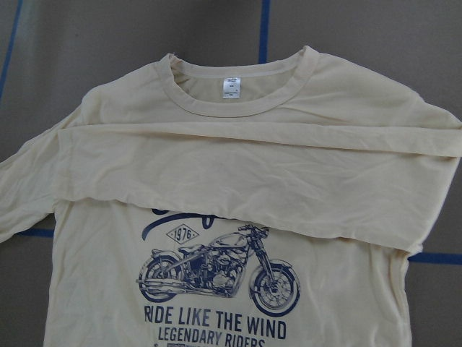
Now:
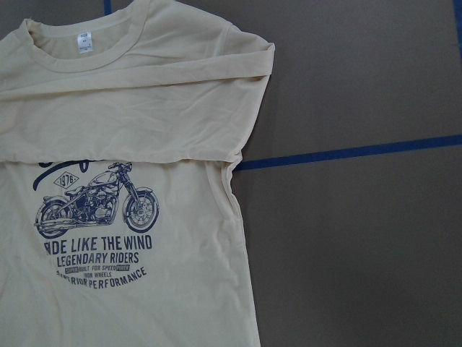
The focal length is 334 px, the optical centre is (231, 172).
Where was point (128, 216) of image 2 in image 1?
[256, 292]
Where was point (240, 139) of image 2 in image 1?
[425, 226]
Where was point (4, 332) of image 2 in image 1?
out of view
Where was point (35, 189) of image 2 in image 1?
[143, 238]
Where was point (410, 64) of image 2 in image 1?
out of view
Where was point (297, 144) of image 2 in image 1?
out of view
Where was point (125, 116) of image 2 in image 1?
[270, 173]
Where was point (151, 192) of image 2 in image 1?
[289, 268]
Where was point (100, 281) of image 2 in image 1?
out of view
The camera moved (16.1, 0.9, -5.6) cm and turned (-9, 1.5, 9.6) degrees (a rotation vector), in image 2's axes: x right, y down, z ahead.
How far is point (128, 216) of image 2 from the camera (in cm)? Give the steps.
Match in image 1: (256, 292)
Lens distortion: small
With the camera's turn undone = (256, 292) rotated by (9, -1.5, -9.6) degrees = (261, 231)
Parallax in x = 261 − 128 = 133 px
Pixels from centre = 261 − 231 = 30 px
Depth = (focal length × move right − pixels from centre × move ahead) / parallax = (334 × 16.1 − 30 × (-5.6)) / 133 = (5377.4 − (-168)) / 133 = 5545.4 / 133 = 41.7 cm
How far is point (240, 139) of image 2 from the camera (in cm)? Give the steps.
Match in image 1: (425, 226)
Lens distortion: small
With the camera's turn undone = (425, 226) rotated by (9, -1.5, -9.6) degrees = (414, 141)
Parallax in x = 414 − 240 = 174 px
Pixels from centre = 414 − 231 = 183 px
Depth = (focal length × move right − pixels from centre × move ahead) / parallax = (334 × 16.1 − 183 × (-5.6)) / 174 = (5377.4 − (-1024.8)) / 174 = 6402.2 / 174 = 36.8 cm
